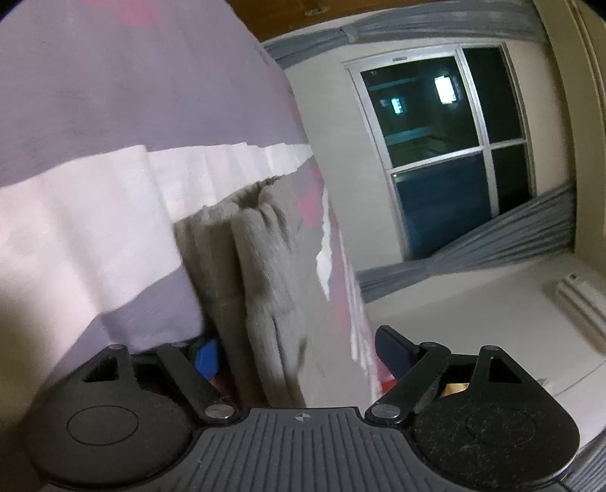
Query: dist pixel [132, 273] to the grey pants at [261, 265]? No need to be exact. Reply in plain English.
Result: The vector from pixel [132, 273] to the grey pants at [261, 265] has a length of 6 cm.
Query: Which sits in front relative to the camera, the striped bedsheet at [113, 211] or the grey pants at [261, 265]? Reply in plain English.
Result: From the camera's viewpoint, the closer of the striped bedsheet at [113, 211] and the grey pants at [261, 265] is the striped bedsheet.
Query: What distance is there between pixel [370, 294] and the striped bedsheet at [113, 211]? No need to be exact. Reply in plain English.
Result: Straight-line distance, pixel [370, 294] to the striped bedsheet at [113, 211]: 219 cm.
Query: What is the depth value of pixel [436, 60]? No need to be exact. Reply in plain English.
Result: The estimated depth of pixel [436, 60] from the camera is 147 cm.
